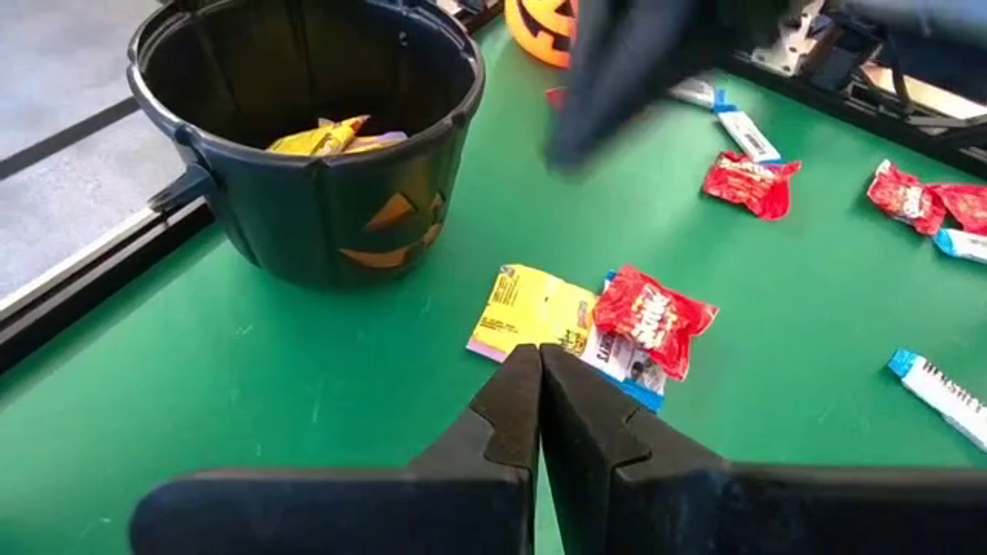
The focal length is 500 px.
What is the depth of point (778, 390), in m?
0.339
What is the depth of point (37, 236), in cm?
127.2
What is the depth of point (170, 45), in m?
0.265
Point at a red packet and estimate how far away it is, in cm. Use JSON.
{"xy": [645, 313], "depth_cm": 33.2}
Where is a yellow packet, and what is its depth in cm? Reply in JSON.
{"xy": [540, 309], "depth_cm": 34.0}
